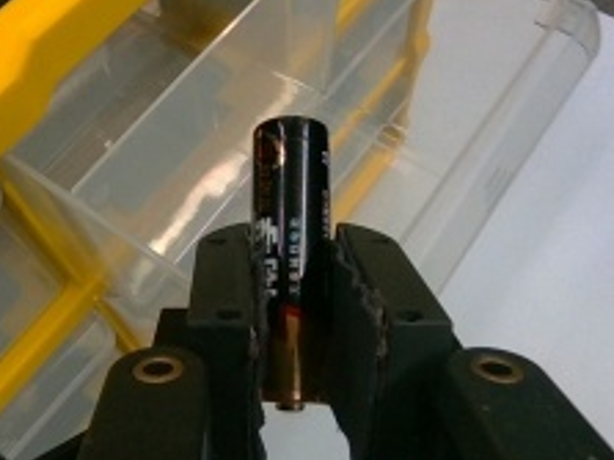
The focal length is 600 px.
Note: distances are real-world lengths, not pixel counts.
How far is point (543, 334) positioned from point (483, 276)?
55mm

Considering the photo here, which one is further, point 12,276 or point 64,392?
point 64,392

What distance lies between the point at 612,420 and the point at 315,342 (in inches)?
14.96

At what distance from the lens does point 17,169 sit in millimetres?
133

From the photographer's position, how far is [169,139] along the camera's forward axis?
16.7 cm

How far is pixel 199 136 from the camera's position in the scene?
183 mm

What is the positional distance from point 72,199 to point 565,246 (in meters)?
0.41

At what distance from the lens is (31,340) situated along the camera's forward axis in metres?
0.20

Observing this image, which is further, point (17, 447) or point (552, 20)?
point (17, 447)

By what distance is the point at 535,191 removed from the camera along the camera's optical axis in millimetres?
479

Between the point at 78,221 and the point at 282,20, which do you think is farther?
the point at 282,20

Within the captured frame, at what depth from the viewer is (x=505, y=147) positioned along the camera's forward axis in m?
0.14

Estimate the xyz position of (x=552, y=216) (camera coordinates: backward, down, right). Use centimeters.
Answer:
(-47.0, -1.0, 18.0)

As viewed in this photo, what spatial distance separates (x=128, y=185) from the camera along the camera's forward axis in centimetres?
16.2

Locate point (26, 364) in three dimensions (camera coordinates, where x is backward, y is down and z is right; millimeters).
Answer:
(-193, 46, -96)

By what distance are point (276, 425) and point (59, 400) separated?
0.667ft

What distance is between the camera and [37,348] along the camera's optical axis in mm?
195

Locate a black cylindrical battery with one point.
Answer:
(287, 218)
